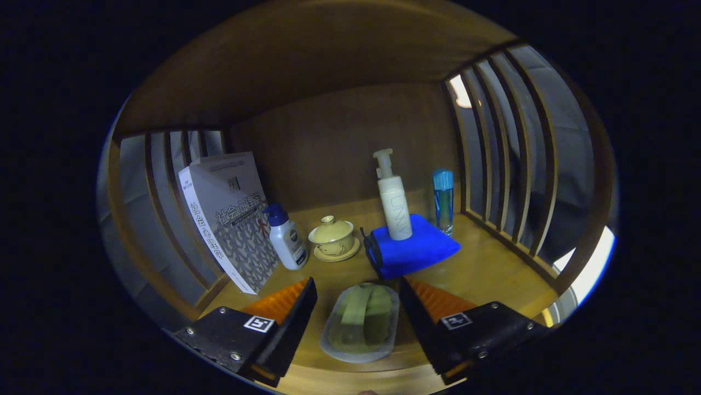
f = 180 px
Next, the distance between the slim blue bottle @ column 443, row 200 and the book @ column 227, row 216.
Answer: 34.3 centimeters
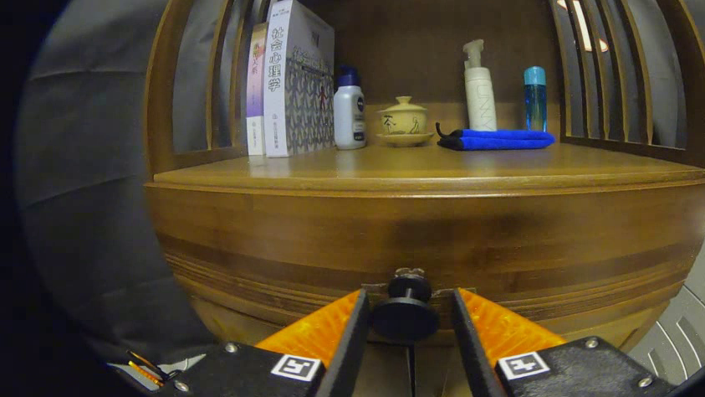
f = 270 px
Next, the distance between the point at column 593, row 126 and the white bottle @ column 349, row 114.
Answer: 36.5 centimeters
